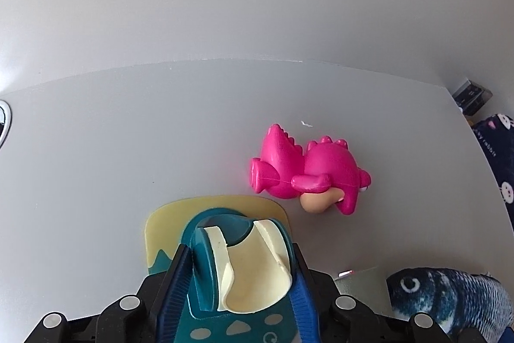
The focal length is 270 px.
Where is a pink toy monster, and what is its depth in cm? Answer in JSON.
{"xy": [325, 177], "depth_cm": 12.6}
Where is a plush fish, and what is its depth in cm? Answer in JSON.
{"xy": [433, 296], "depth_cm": 11.6}
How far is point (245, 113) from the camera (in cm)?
17.7
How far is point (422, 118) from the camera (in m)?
0.247
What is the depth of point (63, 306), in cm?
10.5
